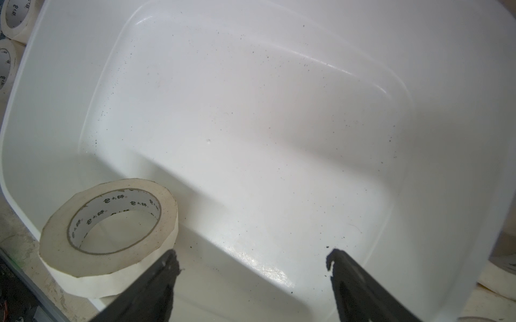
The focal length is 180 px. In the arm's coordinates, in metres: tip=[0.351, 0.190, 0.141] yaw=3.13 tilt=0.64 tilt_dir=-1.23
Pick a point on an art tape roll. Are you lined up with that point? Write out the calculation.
Art tape roll: at (90, 275)
Going straight down, the gripper lands at: (282, 220)
Offset right in the picture ≈ -0.155 m
Offset up in the picture ≈ -0.036 m
Picture right, in the arm's axes = (cos(yaw), sin(yaw)) = (cos(3.13), sin(3.13)) = (-1.000, 0.012)
Picture up, in the arm's axes = (-sin(yaw), cos(yaw)) = (-0.012, -1.000)
Move = offset right * picture right + offset up * picture up = -0.155 * (-1.000, 0.012) + (-0.036) * (-0.012, -1.000) = (0.155, 0.034) m
Target = tip + move = (0.351, 0.190) + (0.155, 0.034) = (0.506, 0.224) m
Distance to move = sqrt(0.155^2 + 0.034^2) = 0.159 m
Lined up (within 0.02 m)? 0.159 >= 0.02, so no
